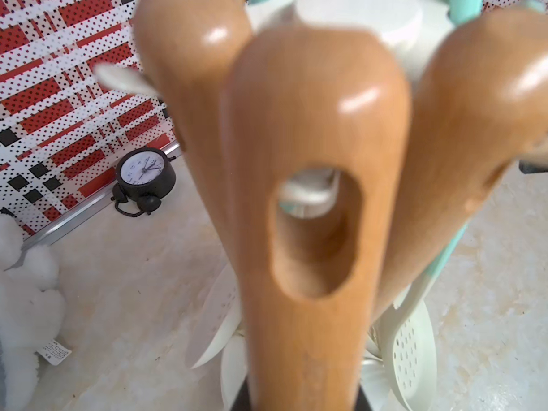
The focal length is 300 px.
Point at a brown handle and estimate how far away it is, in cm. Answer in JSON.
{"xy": [495, 90], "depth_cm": 3.9}
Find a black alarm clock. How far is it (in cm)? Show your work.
Location: (145, 170)
Opposite edges: (139, 215), (149, 147)
Size in the image = √((149 - 139)² + (215 - 147)²) = 69 px
Real size ≈ 11.4 cm
Distance = focal length · real size / size in the image = 300 · 11.4 / 69 = 49.6 cm
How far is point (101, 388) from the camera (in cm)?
37.5
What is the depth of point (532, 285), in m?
0.462
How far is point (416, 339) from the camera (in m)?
0.306
